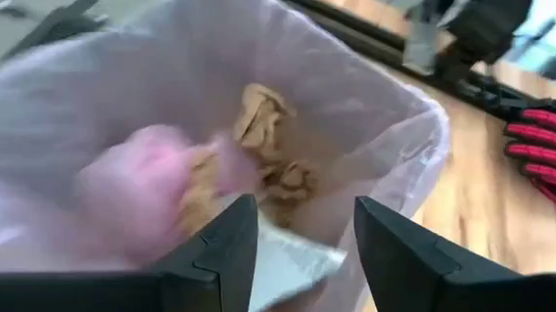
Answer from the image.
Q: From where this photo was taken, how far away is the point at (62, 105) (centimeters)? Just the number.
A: 16.6
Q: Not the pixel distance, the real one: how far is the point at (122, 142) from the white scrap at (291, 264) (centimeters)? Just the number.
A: 13.7
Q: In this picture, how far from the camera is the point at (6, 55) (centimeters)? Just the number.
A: 129.3
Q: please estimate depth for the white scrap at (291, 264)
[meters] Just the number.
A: 0.161
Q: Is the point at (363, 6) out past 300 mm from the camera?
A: Yes
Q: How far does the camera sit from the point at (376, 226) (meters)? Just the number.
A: 0.086
